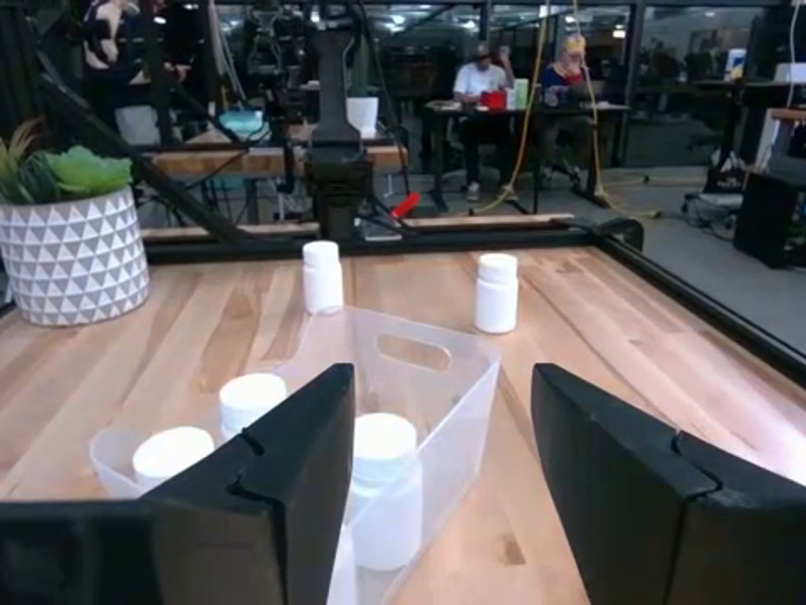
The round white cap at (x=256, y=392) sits 211 mm from the gripper's fingertips.
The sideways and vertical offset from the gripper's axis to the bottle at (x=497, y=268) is 76 mm right and 92 mm down.
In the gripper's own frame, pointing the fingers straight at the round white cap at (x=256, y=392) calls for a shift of 91 mm left and 94 mm down.
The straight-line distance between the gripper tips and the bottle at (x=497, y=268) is 410 mm.
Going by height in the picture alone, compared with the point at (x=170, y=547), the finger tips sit higher.
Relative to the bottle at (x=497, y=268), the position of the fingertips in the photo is lower.
